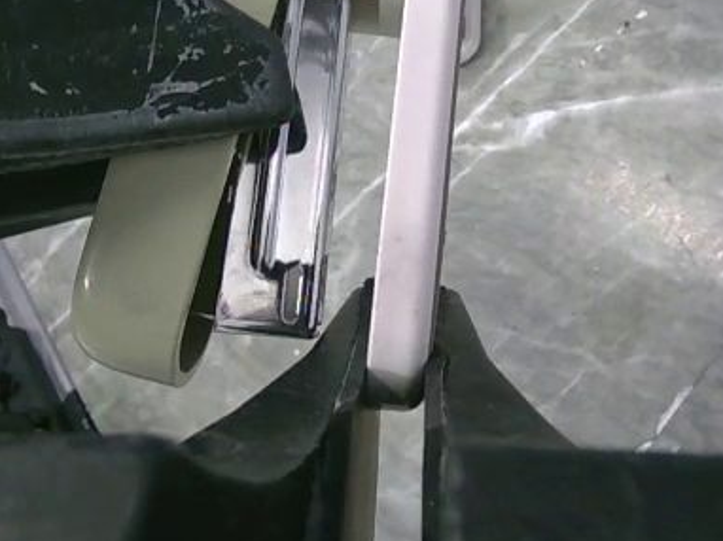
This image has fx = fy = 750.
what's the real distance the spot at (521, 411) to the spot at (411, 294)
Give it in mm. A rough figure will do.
25 millimetres

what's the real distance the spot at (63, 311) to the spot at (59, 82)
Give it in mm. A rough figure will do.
420 millimetres

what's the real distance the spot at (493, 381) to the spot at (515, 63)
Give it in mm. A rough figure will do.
247 millimetres

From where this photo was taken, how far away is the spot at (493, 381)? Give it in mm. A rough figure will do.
97 millimetres

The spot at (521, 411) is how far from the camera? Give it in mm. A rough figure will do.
86 millimetres

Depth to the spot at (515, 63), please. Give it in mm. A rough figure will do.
315 millimetres

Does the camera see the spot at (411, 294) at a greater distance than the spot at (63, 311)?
No

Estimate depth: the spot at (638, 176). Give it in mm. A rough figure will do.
266 millimetres

